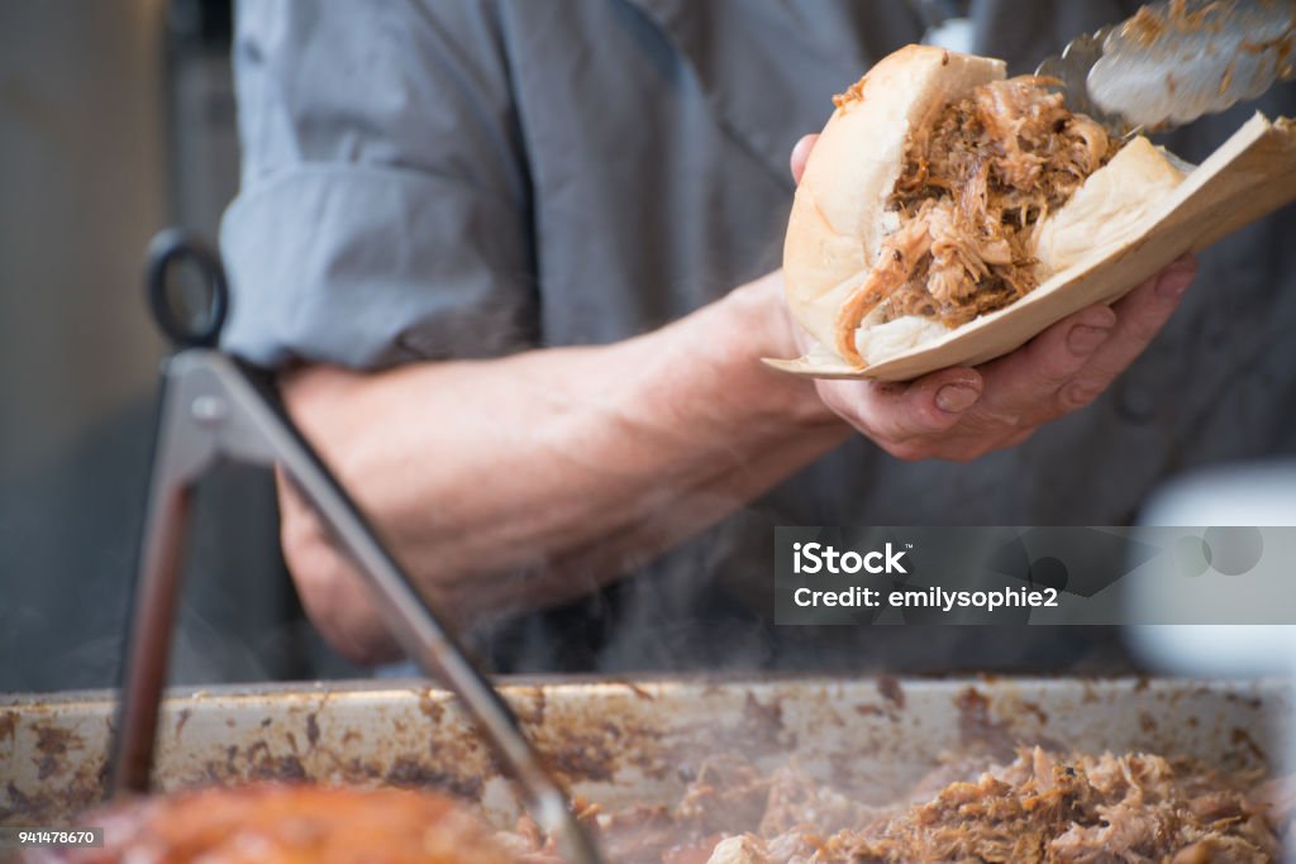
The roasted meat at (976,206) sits 55.3 cm from the camera.
